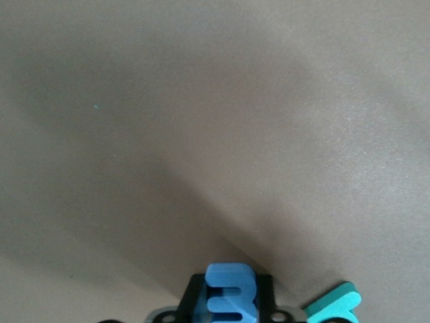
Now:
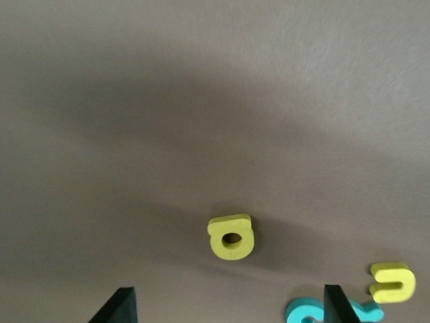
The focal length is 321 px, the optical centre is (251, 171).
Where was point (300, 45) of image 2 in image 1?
[380, 322]
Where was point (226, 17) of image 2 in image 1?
[330, 276]
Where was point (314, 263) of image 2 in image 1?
out of view
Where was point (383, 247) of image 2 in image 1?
out of view
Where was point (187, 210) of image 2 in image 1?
out of view
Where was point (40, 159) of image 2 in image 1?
[89, 310]
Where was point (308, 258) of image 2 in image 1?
out of view
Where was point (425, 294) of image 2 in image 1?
out of view
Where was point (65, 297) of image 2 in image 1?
out of view
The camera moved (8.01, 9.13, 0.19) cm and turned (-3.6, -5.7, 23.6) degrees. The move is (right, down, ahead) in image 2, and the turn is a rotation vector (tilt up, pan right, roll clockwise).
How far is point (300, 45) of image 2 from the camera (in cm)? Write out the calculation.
Same point in image 1: (380, 322)
Lens distortion: small
With the camera's turn undone = (380, 322) rotated by (3.6, 5.7, -23.6) degrees = (463, 234)
Parallax in y = 234 - 45 = 189 px
Pixels from centre = 234 - 171 = 63 px
Depth = (focal length * move down - pixels from centre * move ahead) / parallax = (321 * 9.13 - 63 * 0.19) / 189 = (2930.73 - 11.97) / 189 = 2918.76 / 189 = 15.4 cm
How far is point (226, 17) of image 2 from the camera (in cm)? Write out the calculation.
Same point in image 1: (330, 276)
Lens distortion: small
With the camera's turn undone = (330, 276) rotated by (3.6, 5.7, -23.6) degrees = (395, 210)
Parallax in y = 210 - 17 = 193 px
Pixels from centre = 210 - 171 = 39 px
Depth = (focal length * move down - pixels from centre * move ahead) / parallax = (321 * 9.13 - 39 * 0.19) / 193 = (2930.73 - 7.41) / 193 = 2923.32 / 193 = 15.1 cm
